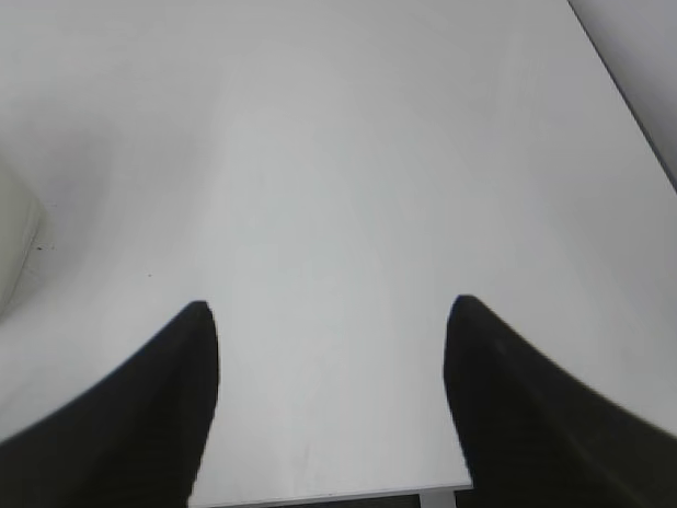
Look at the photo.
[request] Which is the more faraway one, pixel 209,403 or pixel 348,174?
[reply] pixel 348,174
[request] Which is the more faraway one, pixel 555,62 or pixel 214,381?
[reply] pixel 555,62
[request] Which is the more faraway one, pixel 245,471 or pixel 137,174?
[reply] pixel 137,174
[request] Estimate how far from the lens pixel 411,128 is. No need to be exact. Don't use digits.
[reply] four hundred fifty-six millimetres
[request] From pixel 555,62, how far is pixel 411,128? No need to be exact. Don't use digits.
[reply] one hundred fifty-nine millimetres
